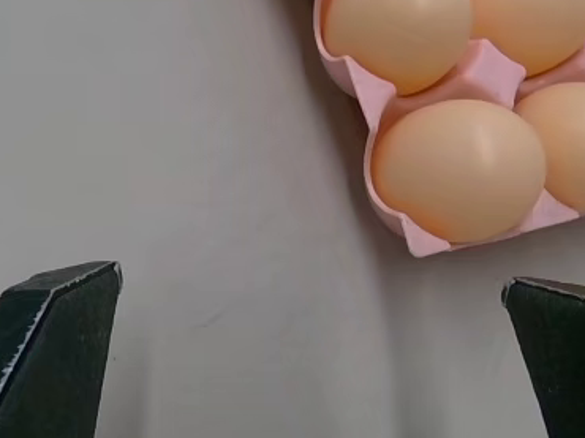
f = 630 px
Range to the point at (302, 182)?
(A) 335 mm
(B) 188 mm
(B) 188 mm
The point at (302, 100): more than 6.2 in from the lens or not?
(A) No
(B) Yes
(B) Yes
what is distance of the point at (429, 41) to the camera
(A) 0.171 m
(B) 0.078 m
(A) 0.171 m
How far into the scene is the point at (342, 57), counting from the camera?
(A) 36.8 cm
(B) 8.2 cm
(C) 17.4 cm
(C) 17.4 cm
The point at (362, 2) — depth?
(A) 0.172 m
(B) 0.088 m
(A) 0.172 m
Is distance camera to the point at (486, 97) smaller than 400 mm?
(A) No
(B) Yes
(B) Yes
